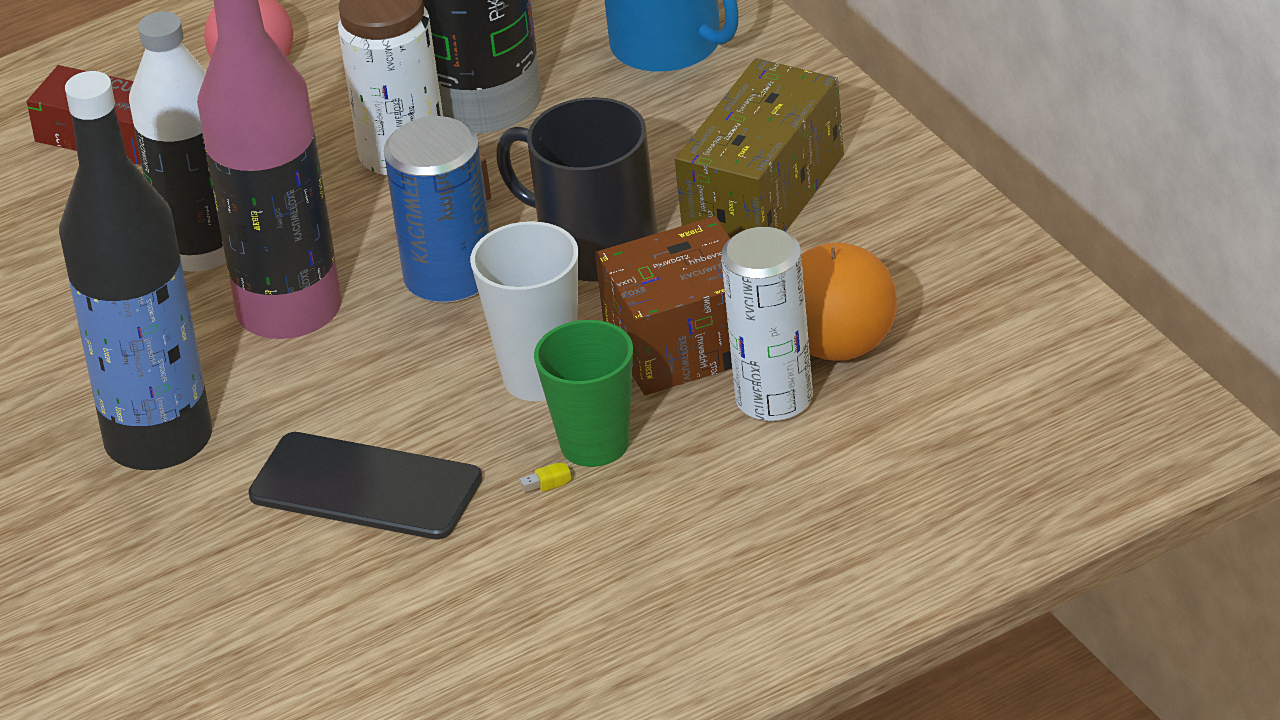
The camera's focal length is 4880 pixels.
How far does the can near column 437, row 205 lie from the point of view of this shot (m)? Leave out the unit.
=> 3.39
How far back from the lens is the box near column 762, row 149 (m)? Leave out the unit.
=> 3.44
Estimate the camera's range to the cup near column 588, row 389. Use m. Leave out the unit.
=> 3.25
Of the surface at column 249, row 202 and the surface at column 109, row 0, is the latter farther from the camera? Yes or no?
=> yes
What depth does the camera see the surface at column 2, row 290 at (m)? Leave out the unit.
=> 3.51
